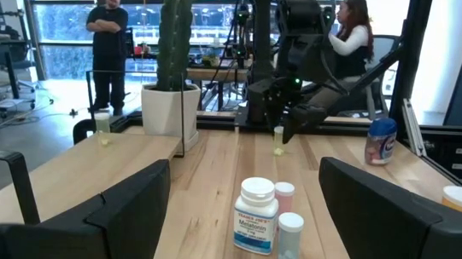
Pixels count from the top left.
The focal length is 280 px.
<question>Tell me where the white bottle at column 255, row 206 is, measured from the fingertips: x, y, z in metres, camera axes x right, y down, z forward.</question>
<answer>(0.031, 0.077, 0.206)</answer>
